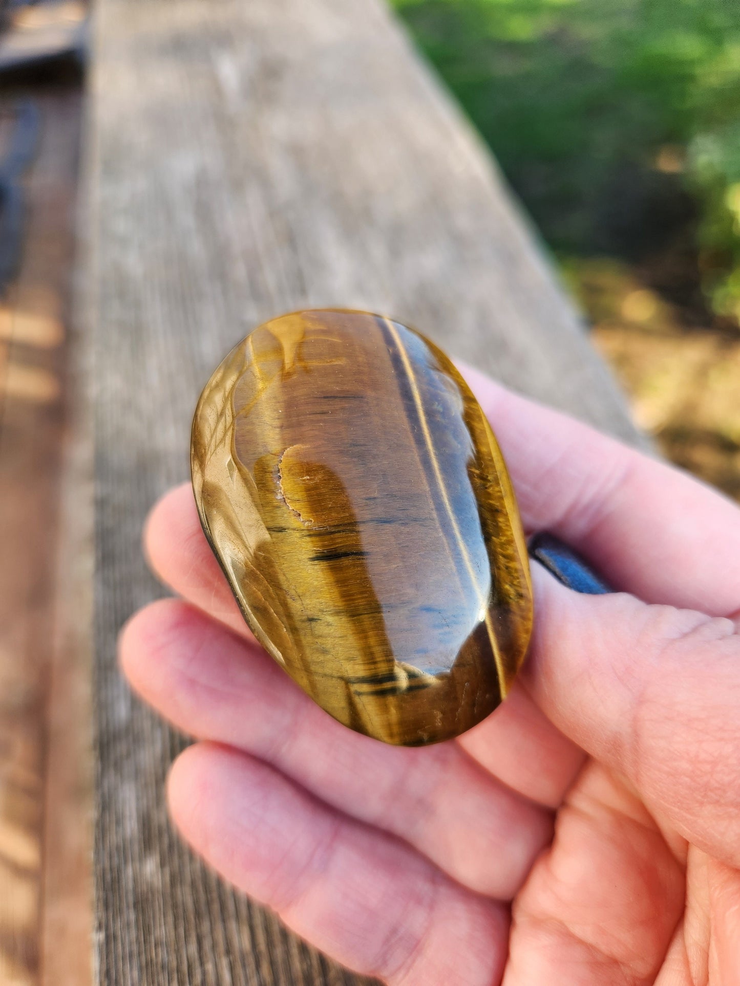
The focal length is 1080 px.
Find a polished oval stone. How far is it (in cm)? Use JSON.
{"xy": [366, 521], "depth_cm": 15.0}
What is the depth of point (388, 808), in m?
0.18
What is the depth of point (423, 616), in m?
0.15
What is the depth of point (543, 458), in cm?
18.8
